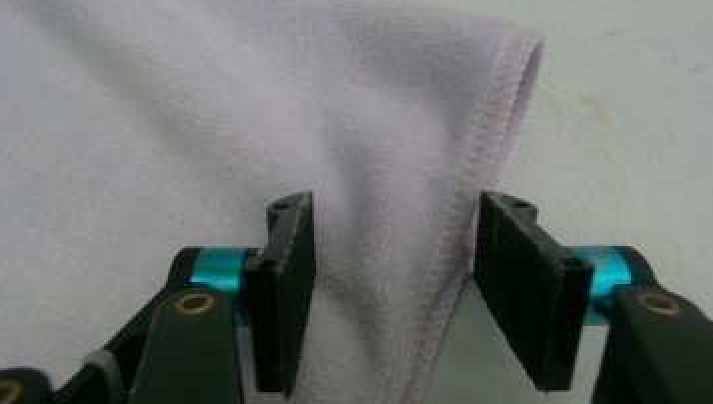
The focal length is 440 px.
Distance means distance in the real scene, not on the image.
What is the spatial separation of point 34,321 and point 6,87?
8.6 centimetres

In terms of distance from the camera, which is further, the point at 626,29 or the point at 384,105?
the point at 626,29

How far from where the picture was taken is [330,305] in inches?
3.69

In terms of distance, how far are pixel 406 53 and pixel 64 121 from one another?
110mm

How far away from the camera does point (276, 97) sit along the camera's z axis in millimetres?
131

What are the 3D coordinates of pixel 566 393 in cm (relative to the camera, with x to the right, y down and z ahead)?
(4.7, 4.2, 9.5)

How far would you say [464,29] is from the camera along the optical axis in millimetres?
119

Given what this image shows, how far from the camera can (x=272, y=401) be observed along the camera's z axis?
85 millimetres

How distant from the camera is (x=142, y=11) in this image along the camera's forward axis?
0.15 metres

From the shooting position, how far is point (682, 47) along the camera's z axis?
0.14 meters

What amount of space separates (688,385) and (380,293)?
54 millimetres

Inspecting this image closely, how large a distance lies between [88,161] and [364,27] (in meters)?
0.09

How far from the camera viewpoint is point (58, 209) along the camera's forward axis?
0.12 meters

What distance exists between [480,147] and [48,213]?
0.12 m

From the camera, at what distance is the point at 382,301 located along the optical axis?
3.65 inches

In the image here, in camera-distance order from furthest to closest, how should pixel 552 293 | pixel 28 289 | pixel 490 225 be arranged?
pixel 28 289 > pixel 490 225 > pixel 552 293

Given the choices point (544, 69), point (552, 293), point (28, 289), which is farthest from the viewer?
point (544, 69)

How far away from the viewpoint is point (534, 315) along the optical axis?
73 mm

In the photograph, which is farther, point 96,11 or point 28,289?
point 96,11

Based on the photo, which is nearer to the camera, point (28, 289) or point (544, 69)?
point (28, 289)

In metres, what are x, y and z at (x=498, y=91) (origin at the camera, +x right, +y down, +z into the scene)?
(0.036, -0.028, 0.112)

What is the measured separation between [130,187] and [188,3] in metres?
0.07

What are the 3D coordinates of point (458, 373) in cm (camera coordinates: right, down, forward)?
(2.3, 3.9, 9.8)
